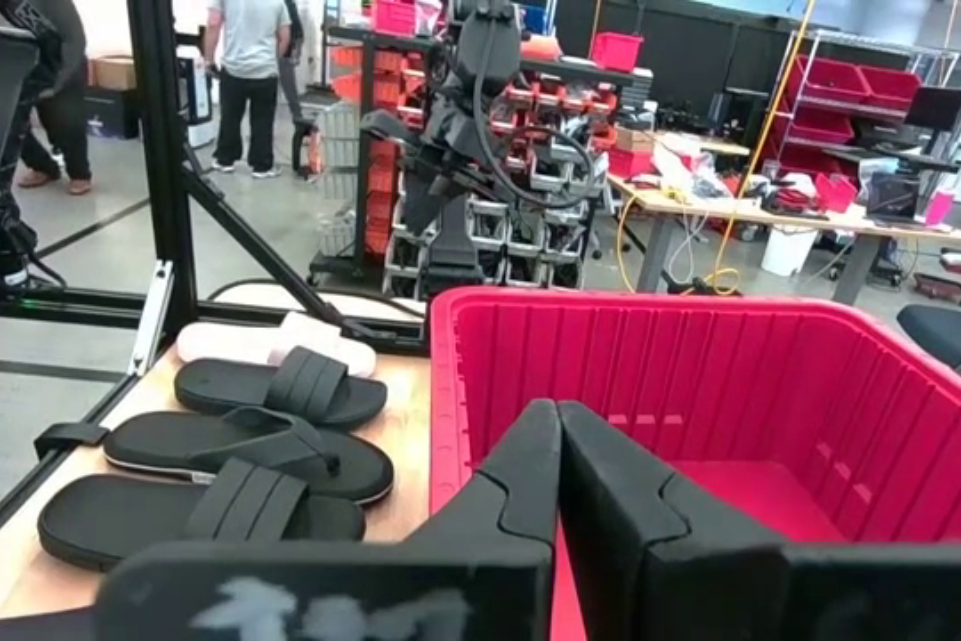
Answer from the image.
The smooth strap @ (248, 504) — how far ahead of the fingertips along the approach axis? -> About 0.288 metres along the axis.
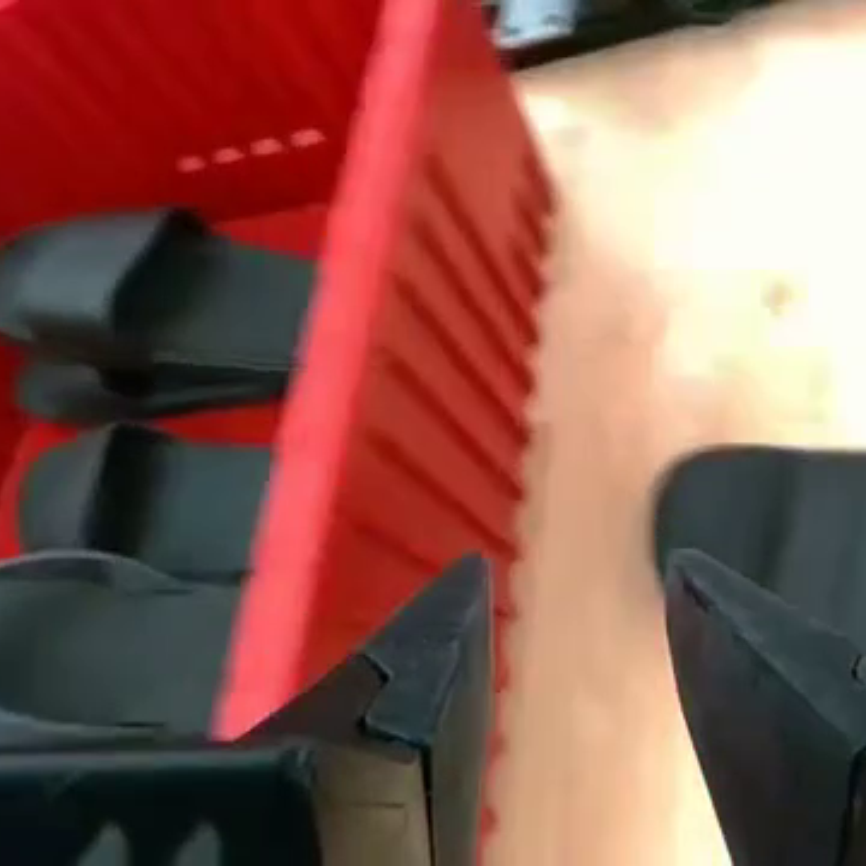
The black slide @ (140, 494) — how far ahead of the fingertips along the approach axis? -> About 0.326 metres along the axis.
